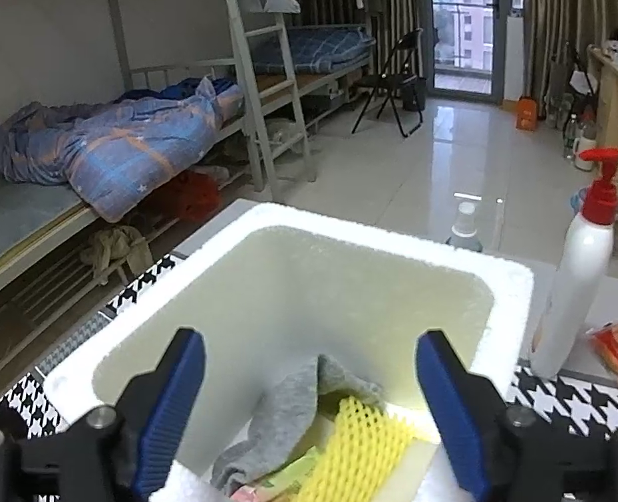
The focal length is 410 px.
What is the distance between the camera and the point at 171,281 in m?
0.207

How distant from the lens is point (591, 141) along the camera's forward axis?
2104 mm

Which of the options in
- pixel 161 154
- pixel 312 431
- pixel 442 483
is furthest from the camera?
pixel 161 154

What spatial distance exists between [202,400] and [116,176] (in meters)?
1.216

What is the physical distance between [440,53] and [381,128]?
124.5cm

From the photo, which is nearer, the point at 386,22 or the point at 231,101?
the point at 231,101

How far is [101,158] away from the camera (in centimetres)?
124.3

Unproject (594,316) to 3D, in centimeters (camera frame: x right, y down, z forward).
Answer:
(29.8, 7.3, 34.8)

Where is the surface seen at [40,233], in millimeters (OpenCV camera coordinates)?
(-936, -50, 1204)

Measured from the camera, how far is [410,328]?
0.755ft

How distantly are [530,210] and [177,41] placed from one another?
257.8 cm

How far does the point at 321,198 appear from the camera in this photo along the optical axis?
2.178 m

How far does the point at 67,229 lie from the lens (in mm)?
1259

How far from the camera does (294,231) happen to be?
9.44 inches

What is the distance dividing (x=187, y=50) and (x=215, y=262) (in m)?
3.003

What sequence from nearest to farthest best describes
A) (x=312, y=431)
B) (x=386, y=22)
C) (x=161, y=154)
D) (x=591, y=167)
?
1. (x=312, y=431)
2. (x=161, y=154)
3. (x=591, y=167)
4. (x=386, y=22)

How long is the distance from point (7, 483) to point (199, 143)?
1.556 meters

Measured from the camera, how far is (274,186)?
6.638ft

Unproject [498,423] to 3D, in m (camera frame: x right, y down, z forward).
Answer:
(0.041, 0.038, 0.076)

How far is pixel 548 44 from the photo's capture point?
2.679 m

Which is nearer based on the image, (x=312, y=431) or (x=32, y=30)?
(x=312, y=431)

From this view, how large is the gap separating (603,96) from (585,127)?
26.1 centimetres
